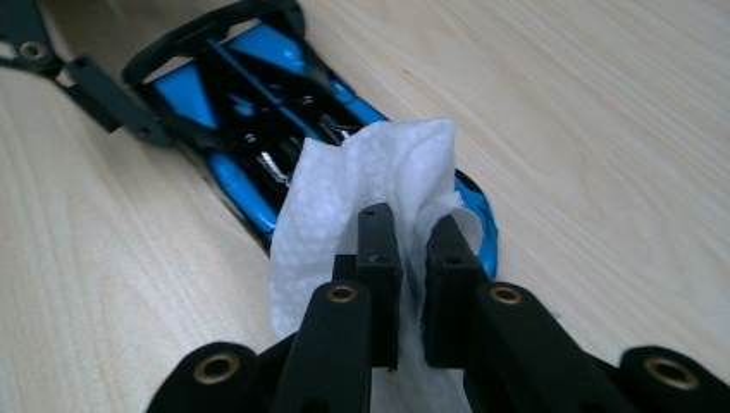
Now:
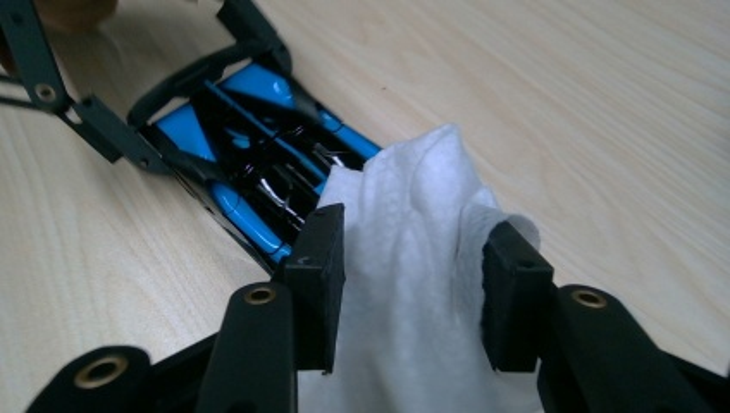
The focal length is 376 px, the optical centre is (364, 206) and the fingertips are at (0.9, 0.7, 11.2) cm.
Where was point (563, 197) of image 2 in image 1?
[603, 198]
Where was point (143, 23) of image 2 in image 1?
out of view
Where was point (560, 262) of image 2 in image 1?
[600, 272]
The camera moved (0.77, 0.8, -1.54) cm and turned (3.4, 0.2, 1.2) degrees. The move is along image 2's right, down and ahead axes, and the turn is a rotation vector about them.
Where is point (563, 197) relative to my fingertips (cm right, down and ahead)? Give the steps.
Same point in image 1: (603, 198)
Lens distortion: small
Without the rotation = (603, 198) rotated by (-3.4, -0.2, -1.2) degrees = (601, 215)
Shift in x = 601 − 563 = 38 px
Pixels from centre = 601 − 364 = 237 px
Depth = (focal length × move right − pixels from centre × move ahead) ÷ shift = (376 × 0.77 − 237 × (-1.54)) ÷ 38 = (289.52 − (-364.98)) ÷ 38 = 654.5 ÷ 38 = 17.2 cm
Right of the camera = (x − centre x) × depth ÷ focal length = (563 − 364) × 17.2 ÷ 376 = 9.1 cm
Down from the camera = (y − centre y) × depth ÷ focal length = (197 − 206) × 17.2 ÷ 376 = -0.4 cm
Offset = (right, down, depth) − fingertips = (9.1, -0.4, 17.2) − (0.9, 0.7, 11.2) = (8.2, -1.1, 6.0) cm
If I closed now, would that point be between the fingertips? no
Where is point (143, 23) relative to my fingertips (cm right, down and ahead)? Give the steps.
Same point in image 1: out of view, so can't triangulate
Depth by eye ≈ 22.6 cm
Right of the camera ≈ -13.4 cm
Down from the camera ≈ -11.2 cm
Offset = (right, down, depth) − fingertips = (-13.4, -11.2, 22.6) − (0.9, 0.7, 11.2) = (-14.3, -11.9, 11.4) cm
If I closed now, would that point be between the fingertips? no
